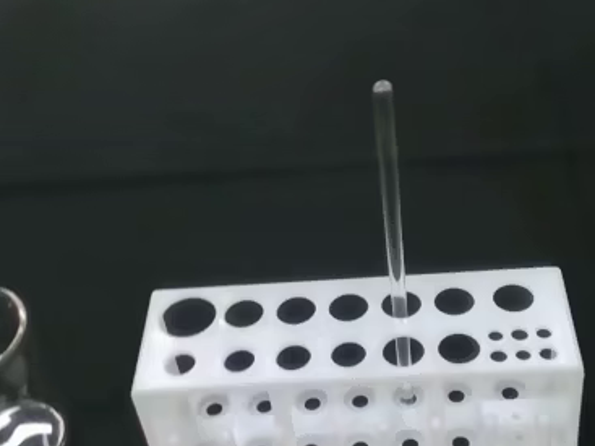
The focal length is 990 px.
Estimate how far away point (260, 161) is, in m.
0.776
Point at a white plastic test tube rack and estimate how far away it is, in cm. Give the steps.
Pixel: (359, 415)
Endpoints: (135, 407), (582, 385)
Size in the image = sqrt((582 - 135)^2 + (407 - 385)^2) = 448 px
Actual size ≈ 22.8 cm
Depth = focal length * actual size / size in the image = 990 * 22.8 / 448 = 50.4 cm
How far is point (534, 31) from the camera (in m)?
0.887
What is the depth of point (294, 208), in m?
0.732
